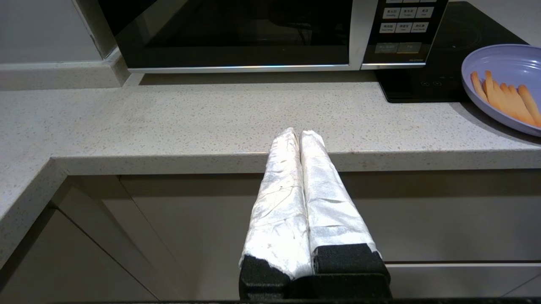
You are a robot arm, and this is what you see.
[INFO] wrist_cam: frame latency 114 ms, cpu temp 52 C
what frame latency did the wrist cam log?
The wrist cam logged a frame latency of 114 ms.
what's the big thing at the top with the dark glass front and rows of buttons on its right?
It's a microwave oven.
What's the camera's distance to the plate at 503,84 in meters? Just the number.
0.404
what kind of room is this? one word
Kitchen
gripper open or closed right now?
Looks closed
